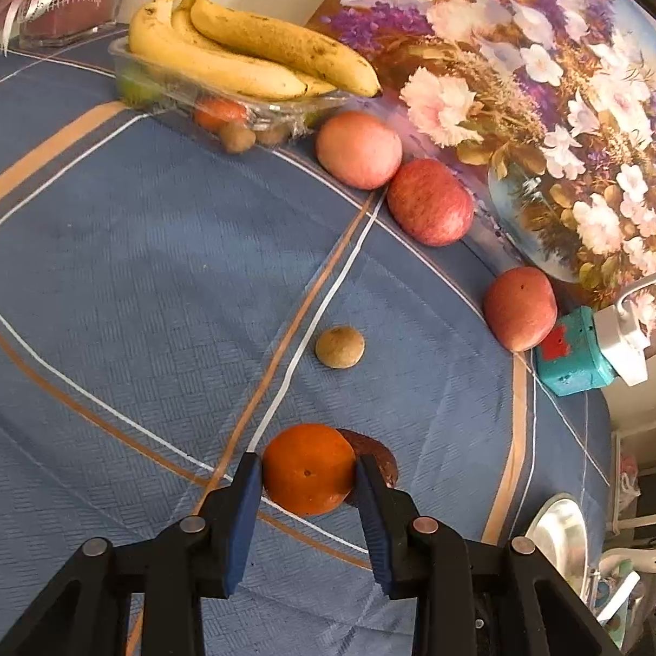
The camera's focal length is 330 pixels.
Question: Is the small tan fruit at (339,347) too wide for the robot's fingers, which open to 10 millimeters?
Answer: Yes

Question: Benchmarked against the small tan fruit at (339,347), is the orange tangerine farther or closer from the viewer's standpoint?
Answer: Closer

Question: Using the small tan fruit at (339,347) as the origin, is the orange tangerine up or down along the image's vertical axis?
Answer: Down

